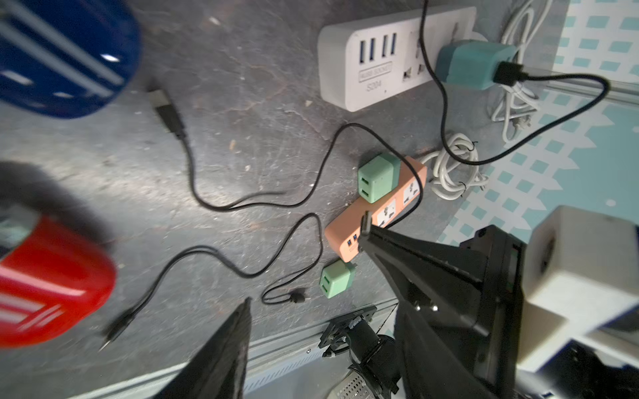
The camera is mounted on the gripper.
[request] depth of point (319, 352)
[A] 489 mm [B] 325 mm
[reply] [A] 489 mm
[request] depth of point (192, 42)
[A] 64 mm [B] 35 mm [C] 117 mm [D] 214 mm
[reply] [C] 117 mm
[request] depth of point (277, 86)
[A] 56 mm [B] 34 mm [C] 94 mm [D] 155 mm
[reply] [D] 155 mm
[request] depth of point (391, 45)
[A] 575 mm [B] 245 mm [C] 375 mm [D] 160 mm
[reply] [D] 160 mm
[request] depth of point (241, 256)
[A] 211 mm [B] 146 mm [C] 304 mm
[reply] [A] 211 mm
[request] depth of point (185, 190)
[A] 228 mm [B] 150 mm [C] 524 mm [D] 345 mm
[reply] [B] 150 mm
